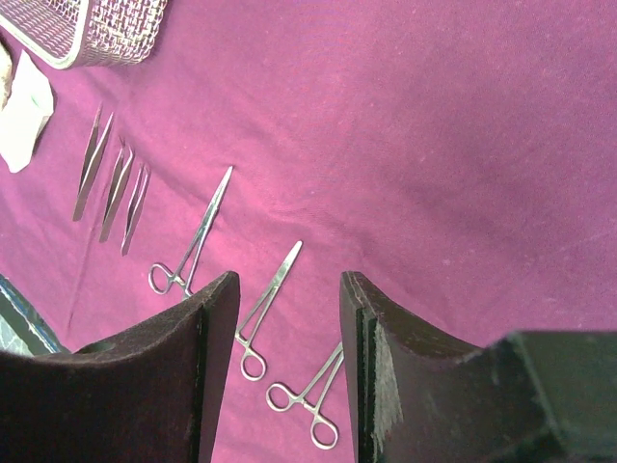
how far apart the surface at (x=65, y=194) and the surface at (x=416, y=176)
That's roughly 36.2 centimetres.
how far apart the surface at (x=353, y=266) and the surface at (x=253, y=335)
That's roughly 11.4 centimetres.
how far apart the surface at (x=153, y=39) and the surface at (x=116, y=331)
That's roughly 29.8 centimetres.
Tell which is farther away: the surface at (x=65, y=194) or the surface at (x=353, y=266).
The surface at (x=65, y=194) is further away.
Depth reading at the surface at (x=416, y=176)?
22.7 centimetres or so.
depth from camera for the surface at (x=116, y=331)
41.0 centimetres from the camera.
